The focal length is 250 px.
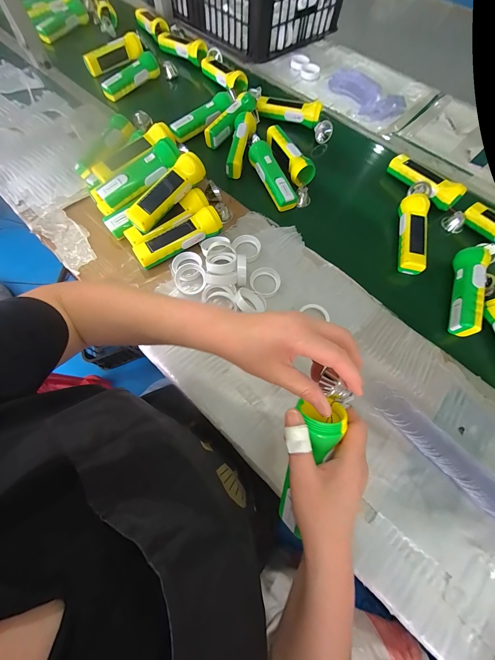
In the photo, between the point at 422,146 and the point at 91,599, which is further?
the point at 422,146

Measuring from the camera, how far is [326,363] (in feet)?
0.711

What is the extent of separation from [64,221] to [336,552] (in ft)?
2.125

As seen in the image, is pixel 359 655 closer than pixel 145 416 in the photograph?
No

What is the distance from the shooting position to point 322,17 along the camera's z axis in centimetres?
79.3

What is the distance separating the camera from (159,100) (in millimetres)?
760

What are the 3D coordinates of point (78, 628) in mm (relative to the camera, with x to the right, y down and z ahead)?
(-86, 152, 129)

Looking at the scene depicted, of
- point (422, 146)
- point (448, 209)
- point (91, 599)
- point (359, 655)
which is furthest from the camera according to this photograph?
point (422, 146)

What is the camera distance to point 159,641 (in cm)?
13.8

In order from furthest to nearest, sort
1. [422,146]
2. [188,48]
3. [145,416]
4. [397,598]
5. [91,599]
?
[188,48], [422,146], [397,598], [145,416], [91,599]

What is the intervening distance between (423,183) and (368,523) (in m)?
0.645

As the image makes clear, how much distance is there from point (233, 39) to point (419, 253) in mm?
891

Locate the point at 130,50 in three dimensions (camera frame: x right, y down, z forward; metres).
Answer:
(-0.346, -0.828, 0.748)

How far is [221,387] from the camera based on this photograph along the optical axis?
38.5cm

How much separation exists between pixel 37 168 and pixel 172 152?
331 mm

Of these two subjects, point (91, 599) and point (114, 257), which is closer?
point (91, 599)

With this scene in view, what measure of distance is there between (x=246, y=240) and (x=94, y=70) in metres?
0.725

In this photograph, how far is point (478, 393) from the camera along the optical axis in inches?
15.53

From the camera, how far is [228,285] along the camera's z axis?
1.321 feet

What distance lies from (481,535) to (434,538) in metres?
0.066

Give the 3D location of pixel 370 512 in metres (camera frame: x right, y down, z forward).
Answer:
(0.159, 0.237, 0.328)

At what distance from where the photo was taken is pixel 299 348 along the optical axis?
8.44 inches

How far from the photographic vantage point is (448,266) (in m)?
0.487
